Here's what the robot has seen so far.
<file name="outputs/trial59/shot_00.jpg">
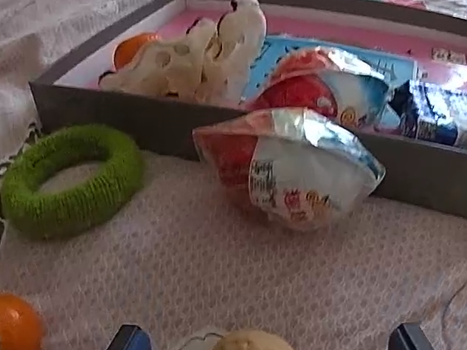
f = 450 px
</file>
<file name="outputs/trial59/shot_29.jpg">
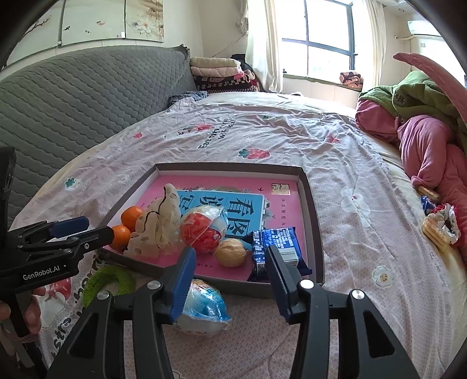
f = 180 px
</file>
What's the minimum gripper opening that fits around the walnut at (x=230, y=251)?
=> 3.5 cm
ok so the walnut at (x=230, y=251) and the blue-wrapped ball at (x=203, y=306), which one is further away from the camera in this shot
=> the walnut
